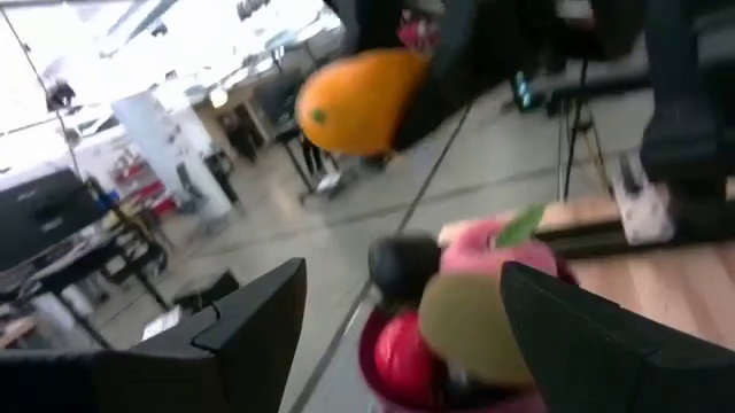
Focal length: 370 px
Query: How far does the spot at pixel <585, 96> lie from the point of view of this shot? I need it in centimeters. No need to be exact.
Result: 84cm
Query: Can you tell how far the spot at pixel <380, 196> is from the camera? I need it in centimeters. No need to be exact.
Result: 364cm
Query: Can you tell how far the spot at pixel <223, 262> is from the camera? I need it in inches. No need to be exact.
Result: 158in
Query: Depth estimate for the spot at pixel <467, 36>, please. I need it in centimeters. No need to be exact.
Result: 16cm
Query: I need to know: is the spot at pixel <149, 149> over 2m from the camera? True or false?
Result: true
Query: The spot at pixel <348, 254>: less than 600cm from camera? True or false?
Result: true
